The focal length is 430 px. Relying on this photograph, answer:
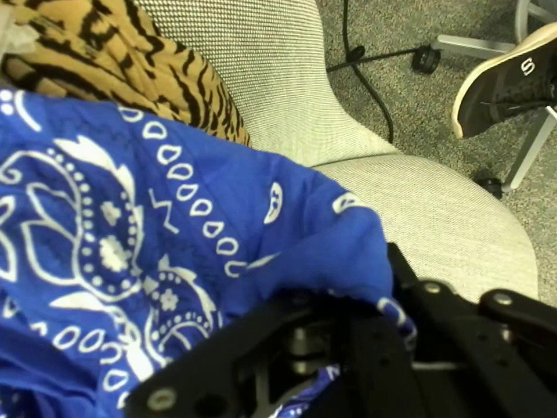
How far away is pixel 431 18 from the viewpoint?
1156mm

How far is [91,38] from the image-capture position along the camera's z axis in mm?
164

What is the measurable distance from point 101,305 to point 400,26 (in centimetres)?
120.8

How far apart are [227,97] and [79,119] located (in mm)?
125

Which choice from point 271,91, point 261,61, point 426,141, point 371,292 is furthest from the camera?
point 426,141

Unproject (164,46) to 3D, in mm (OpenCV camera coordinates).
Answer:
(-49, -71, 188)

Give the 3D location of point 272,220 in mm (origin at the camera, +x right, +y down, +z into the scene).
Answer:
(-2, 4, 139)

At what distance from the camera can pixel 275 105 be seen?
12.97 inches

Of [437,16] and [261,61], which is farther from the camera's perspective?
[437,16]

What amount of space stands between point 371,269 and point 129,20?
14.2 centimetres

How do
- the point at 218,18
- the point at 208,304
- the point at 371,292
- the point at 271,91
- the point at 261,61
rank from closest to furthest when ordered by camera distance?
the point at 371,292
the point at 208,304
the point at 218,18
the point at 261,61
the point at 271,91

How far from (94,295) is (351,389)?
7.8 centimetres

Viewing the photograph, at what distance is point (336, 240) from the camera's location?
0.381ft

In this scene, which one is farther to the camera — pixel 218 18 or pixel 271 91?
pixel 271 91

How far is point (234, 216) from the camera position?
0.139m

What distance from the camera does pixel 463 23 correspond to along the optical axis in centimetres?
116.7

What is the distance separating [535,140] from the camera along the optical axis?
3.367ft

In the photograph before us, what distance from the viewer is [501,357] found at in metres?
0.088

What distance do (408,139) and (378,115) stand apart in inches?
4.05

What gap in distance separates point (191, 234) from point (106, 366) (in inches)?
1.76

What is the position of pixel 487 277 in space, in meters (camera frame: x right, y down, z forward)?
(0.277, 0.091, 0.552)

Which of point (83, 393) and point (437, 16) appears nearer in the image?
point (83, 393)

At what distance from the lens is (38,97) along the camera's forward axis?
130 millimetres
